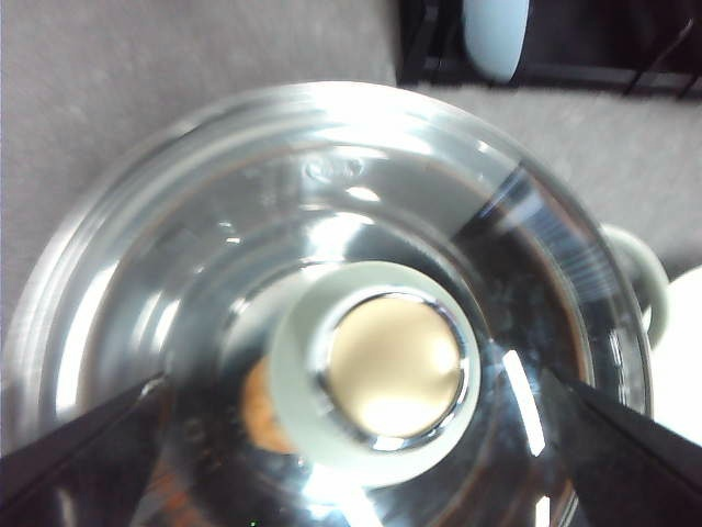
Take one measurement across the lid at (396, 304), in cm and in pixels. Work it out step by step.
Physical size ≈ 24.2 cm
Edges: (21, 301), (636, 307)
Size in pixels = √((636 − 21)² + (307 − 301)²) = 615 px
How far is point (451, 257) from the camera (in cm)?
29.6
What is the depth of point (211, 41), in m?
0.37
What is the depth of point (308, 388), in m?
0.14
